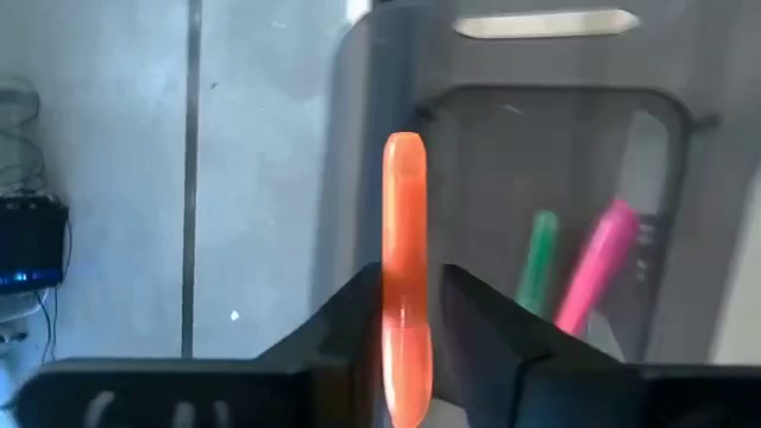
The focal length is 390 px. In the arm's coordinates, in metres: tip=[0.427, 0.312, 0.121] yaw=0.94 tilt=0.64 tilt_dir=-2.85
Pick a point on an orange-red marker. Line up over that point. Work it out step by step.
Orange-red marker: at (404, 279)
Spot straight below the gripper: (419, 284)
Gap right in the image ≈ 0.002 m
Gap up in the image ≈ 0.003 m
Image right, in the arm's axes = (cos(yaw), sin(yaw)) = (cos(0.94), sin(0.94)) = (0.590, 0.808)
Image up, in the arm's axes = (-sin(yaw), cos(yaw)) = (-0.808, 0.590)
Move = gap right × image right + gap up × image up = 0.002 × (0.590, 0.808) + 0.003 × (-0.808, 0.590) = (-0.001, 0.003) m
Target = tip + move = (0.427, 0.312) + (-0.001, 0.003) = (0.426, 0.315) m
Distance to move = √((-0.001)² + 0.003²) = 0.003 m
Lined up already (within 0.02 m)? 0.003 < 0.02, so yes
